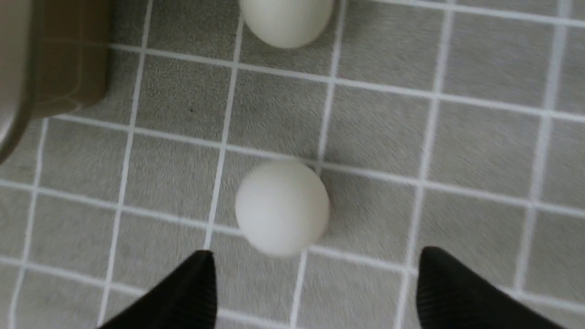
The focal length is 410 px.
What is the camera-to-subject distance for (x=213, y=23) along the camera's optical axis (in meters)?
0.214

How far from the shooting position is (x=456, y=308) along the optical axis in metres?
0.091

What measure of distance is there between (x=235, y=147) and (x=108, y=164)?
70 millimetres

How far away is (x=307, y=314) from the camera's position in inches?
8.14

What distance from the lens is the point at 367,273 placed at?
0.665 feet

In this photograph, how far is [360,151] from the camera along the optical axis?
0.203m

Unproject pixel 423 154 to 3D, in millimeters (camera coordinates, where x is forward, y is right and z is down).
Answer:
(199, 59, -9)

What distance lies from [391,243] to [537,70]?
0.105 meters

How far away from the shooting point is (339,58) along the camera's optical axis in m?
0.205

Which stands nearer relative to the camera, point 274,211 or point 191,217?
point 274,211

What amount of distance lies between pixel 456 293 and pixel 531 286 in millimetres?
128

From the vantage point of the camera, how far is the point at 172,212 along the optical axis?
0.216 m

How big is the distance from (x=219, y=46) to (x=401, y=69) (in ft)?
0.303

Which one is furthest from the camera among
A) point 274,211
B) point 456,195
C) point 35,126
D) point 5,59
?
point 35,126

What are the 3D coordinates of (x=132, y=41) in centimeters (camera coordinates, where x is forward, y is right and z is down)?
(22.0, -8.9, -6.9)

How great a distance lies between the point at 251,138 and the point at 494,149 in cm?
11.7

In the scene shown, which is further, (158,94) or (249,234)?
(158,94)

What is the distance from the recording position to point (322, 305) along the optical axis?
0.206 meters

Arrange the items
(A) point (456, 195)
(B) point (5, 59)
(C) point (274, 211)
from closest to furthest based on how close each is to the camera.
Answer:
(B) point (5, 59) → (C) point (274, 211) → (A) point (456, 195)

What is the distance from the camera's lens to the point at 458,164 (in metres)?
0.197

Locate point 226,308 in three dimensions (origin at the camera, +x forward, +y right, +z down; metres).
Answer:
(0.212, -0.038, 0.070)

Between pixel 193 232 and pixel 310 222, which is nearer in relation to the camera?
pixel 310 222
